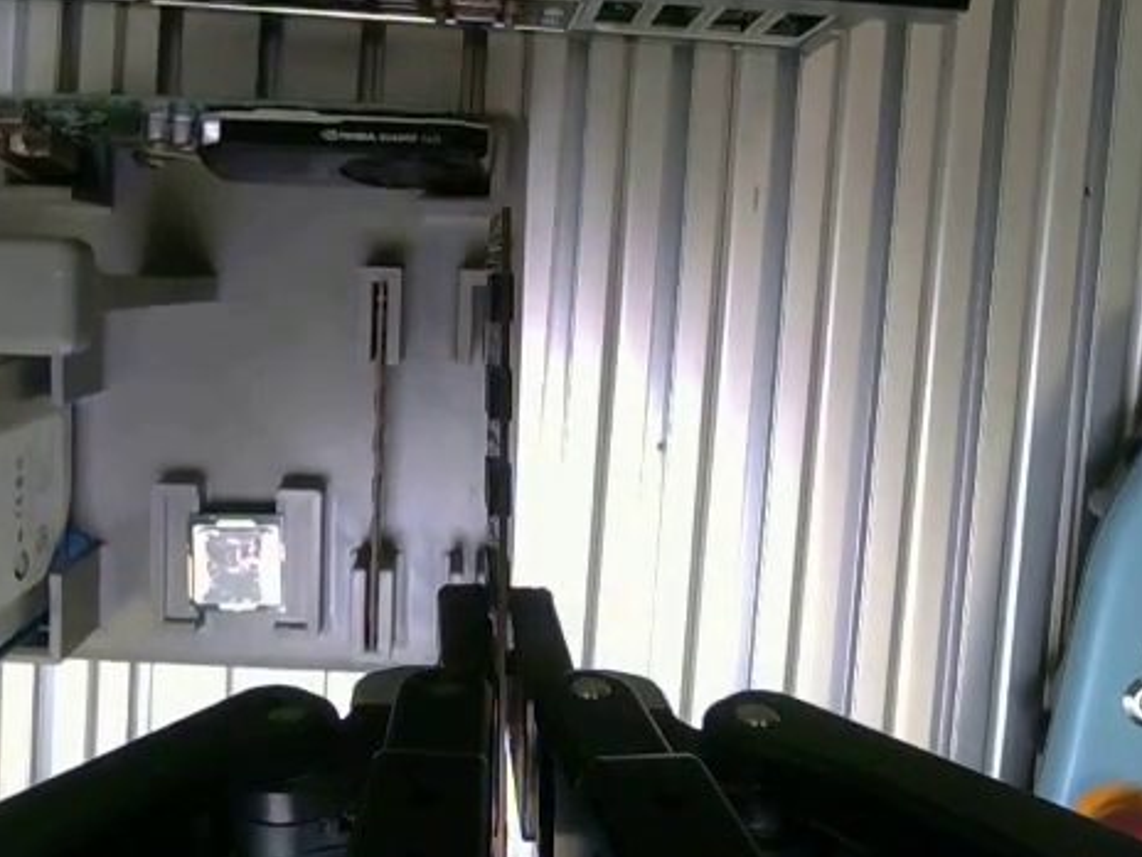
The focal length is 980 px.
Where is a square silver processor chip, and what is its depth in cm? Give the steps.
Location: (237, 552)
Endpoints: (237, 518), (237, 609)
Apparent size = 609 − 518 = 91 px
Actual size ≈ 3.5 cm
Distance = focal length × actual size / apparent size = 980 × 3.5 / 91 = 37.7 cm
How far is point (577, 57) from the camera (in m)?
0.37
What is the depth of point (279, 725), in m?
0.11
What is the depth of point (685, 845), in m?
0.08
